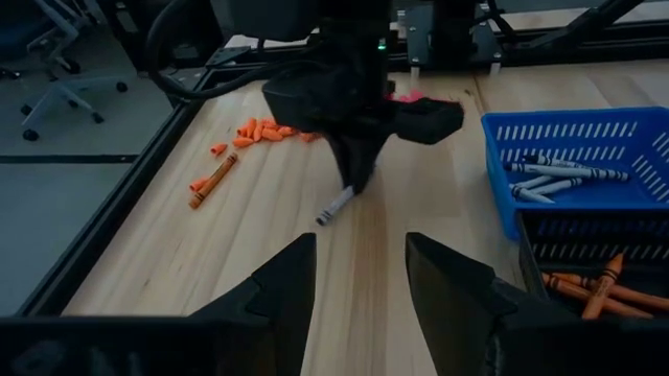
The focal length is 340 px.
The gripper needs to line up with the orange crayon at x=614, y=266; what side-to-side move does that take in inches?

7.1 right

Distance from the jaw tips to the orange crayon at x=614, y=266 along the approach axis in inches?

4.1

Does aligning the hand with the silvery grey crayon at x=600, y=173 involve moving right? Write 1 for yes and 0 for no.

1

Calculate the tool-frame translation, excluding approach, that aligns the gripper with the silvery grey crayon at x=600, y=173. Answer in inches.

9.0 right / 1.3 down

